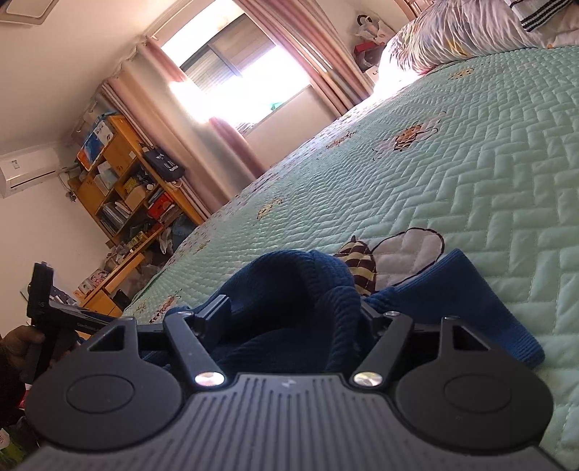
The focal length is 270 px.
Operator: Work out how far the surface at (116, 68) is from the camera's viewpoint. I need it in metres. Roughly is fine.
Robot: 2.08 metres or so.
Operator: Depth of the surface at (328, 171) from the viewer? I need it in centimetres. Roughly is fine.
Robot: Close to 52 centimetres.
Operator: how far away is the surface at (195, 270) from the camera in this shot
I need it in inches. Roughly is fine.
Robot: The camera is 26 inches from the surface at (195, 270).
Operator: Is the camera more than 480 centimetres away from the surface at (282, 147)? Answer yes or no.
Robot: No.
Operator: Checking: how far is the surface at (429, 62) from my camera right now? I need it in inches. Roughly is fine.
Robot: 30 inches.
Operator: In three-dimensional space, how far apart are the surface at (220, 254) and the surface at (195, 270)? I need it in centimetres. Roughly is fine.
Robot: About 13 centimetres apart.
